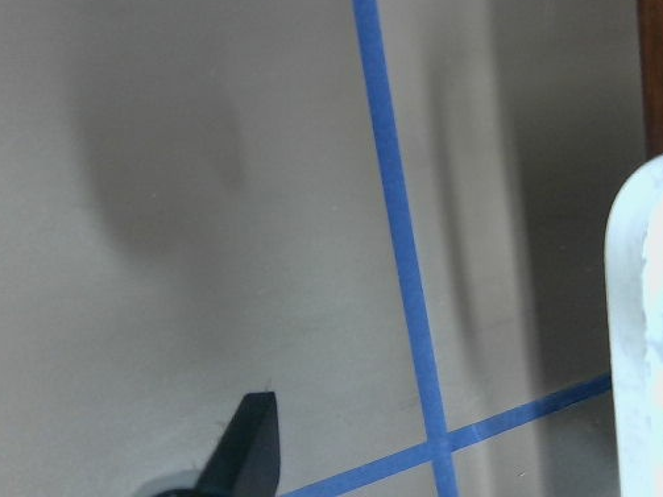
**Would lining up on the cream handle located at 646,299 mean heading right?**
Yes.

